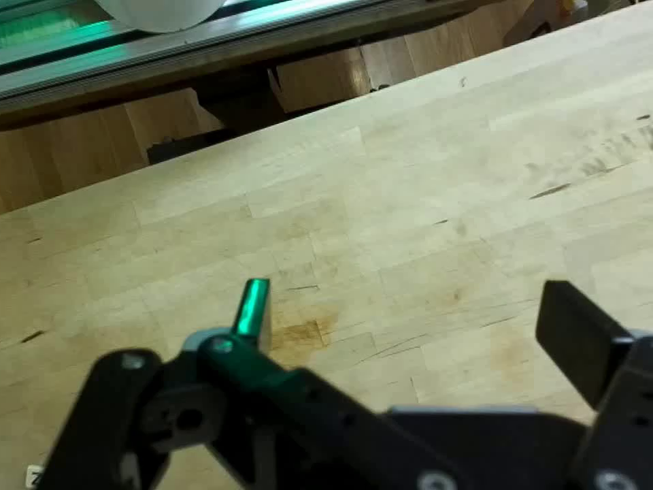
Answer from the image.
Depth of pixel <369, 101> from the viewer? 40 cm
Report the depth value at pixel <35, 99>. 46 cm
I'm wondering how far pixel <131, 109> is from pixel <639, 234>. 115 cm
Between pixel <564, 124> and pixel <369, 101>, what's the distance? 15 cm
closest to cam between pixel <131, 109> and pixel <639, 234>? Pixel <639, 234>
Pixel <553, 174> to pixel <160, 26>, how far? 34 cm
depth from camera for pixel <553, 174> 40 cm
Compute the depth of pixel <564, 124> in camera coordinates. 40 cm
